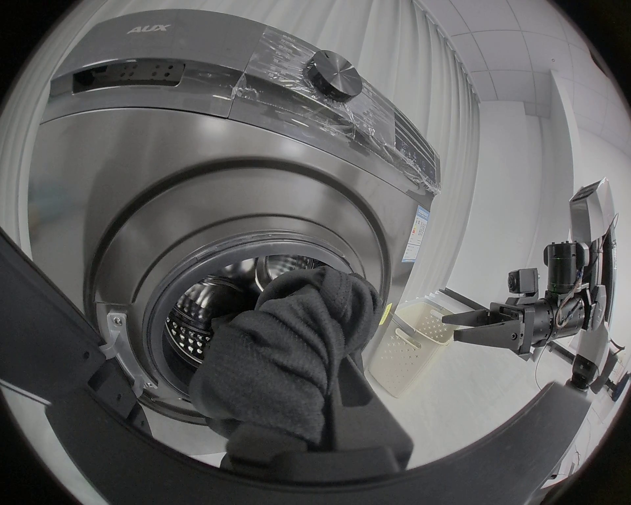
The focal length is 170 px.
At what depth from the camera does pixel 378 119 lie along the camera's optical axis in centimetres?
16.6

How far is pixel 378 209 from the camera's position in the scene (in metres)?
0.22

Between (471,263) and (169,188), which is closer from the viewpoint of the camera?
(169,188)

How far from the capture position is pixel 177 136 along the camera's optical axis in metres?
0.09

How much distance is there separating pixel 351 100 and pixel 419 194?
0.20 meters

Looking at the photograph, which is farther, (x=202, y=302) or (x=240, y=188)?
(x=202, y=302)

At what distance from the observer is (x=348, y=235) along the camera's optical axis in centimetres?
22.1

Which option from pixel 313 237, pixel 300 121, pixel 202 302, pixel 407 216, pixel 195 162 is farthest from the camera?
pixel 202 302

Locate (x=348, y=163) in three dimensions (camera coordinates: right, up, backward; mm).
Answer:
(36, 95, -170)

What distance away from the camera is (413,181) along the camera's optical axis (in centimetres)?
24.1

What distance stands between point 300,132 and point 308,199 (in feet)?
0.22

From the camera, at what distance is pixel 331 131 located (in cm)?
14.6

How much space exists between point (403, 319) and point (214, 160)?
0.90m

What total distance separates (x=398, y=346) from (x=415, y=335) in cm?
9.4

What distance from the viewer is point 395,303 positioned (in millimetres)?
350

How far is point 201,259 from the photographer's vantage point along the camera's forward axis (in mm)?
134

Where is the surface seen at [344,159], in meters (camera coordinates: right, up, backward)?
(0.031, 0.097, -0.166)

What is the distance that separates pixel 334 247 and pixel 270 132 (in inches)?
5.65

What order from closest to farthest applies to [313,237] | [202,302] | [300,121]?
[300,121], [313,237], [202,302]

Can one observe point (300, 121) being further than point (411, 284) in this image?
No

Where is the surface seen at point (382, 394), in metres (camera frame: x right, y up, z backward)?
(0.285, -0.614, -0.571)

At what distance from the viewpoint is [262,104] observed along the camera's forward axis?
108mm

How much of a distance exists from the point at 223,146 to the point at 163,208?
70 millimetres
